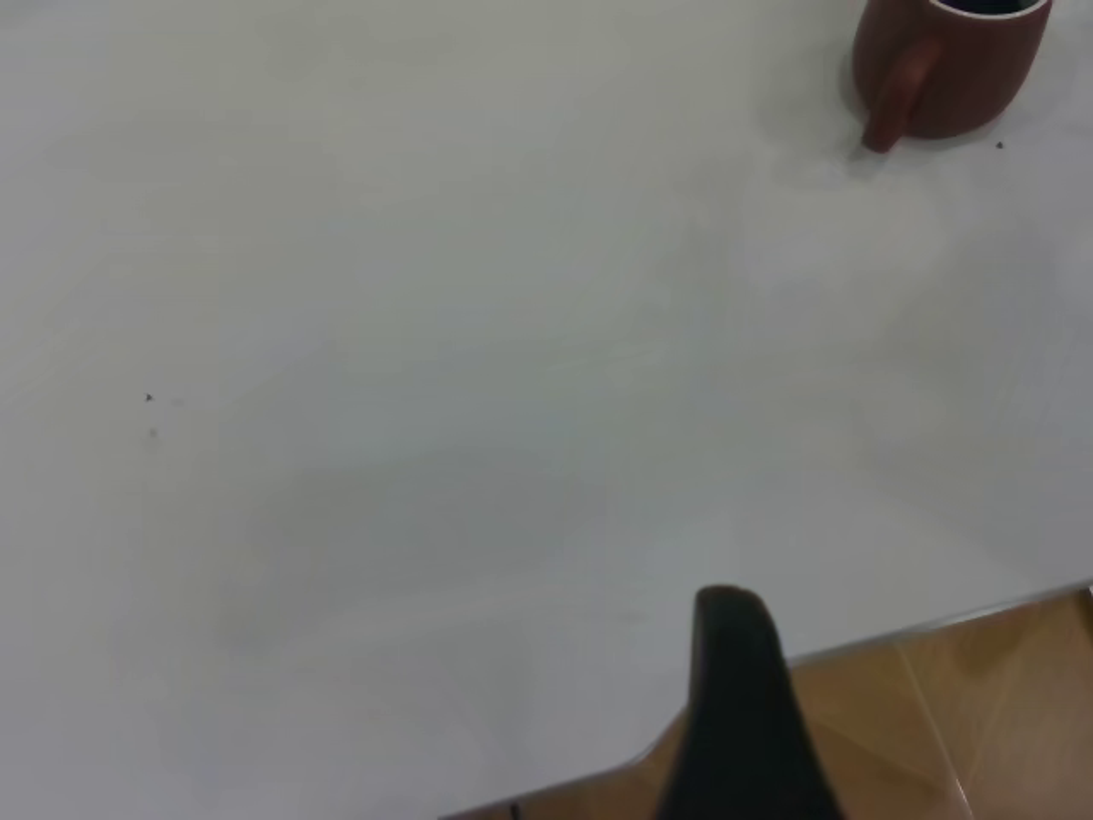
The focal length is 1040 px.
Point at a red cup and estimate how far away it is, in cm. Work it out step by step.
Pixel: (948, 70)
Edge pixels: (853, 76), (1027, 76)
Apparent size = 1027 - 853 = 174 px
Actual size ≈ 9.1 cm
Depth = focal length * actual size / apparent size = 1040 * 9.1 / 174 = 54.4 cm
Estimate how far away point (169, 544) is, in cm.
50.3
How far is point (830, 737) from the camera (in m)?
1.486
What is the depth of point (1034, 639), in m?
1.538
